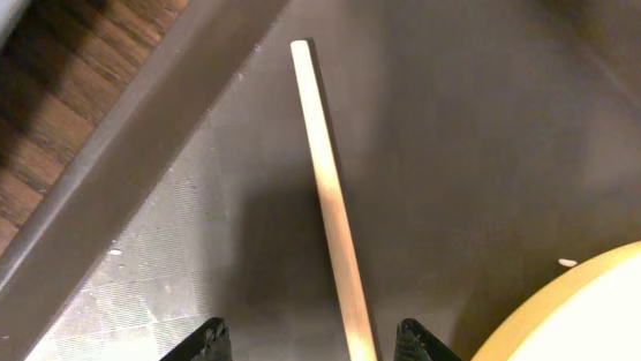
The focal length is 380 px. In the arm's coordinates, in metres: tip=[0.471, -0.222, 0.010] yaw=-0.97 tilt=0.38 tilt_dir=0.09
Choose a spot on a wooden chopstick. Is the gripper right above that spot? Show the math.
Wooden chopstick: pixel (332, 219)
Spot straight below the gripper: (295, 319)
Offset right in the picture: about 0.011 m
Offset up in the picture: about 0.029 m
Picture right, in the arm's axes = (cos(yaw), sin(yaw)) = (cos(-0.97), sin(-0.97)) = (0.565, -0.825)
Picture up, in the arm's axes = (-sin(yaw), cos(yaw)) = (0.825, 0.565)
Move = offset right * picture right + offset up * picture up = 0.011 * (0.565, -0.825) + 0.029 * (0.825, 0.565) = (0.030, 0.007) m
Goal = tip + move = (0.471, -0.222) + (0.030, 0.007) = (0.501, -0.215) m
Distance to move = sqrt(0.030^2 + 0.007^2) = 0.031 m
Lined up (within 0.02 m)? 0.031 >= 0.02, so no
